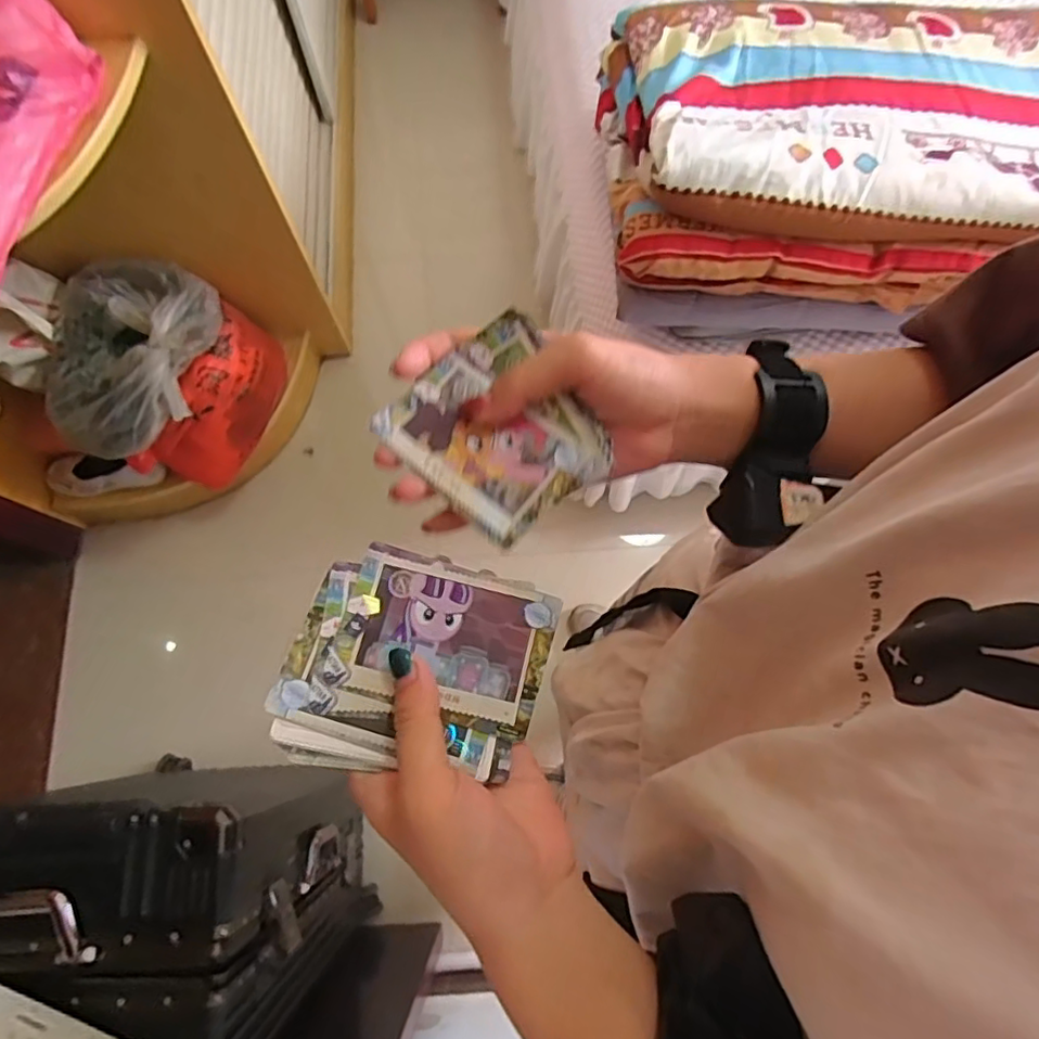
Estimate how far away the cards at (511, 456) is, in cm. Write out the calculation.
Edges: (439, 358), (546, 510)
True size: about 8.5 cm
Size in the image = sqrt((546 - 439)^2 + (510 - 358)^2) = 186 px
Focal length: about 630 px
Depth = focal length * true size / size in the image = 630 * 8.5 / 186 = 28.8 cm
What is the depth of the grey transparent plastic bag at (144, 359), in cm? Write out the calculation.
Edges: (125, 260), (125, 458)
True size: about 33.0 cm
Size in the image = 458 - 260 = 198 px
Depth = focal length * true size / size in the image = 630 * 33.0 / 198 = 105.0 cm
